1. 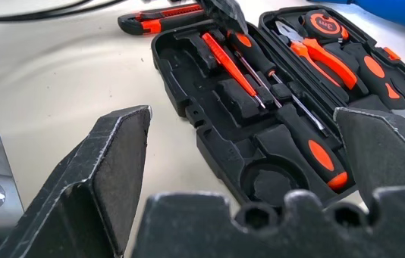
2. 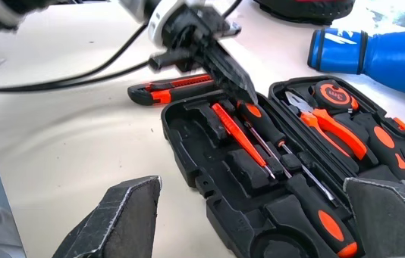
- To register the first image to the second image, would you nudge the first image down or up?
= down
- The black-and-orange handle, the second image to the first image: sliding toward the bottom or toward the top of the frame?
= toward the top
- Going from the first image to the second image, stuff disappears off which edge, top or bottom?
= bottom
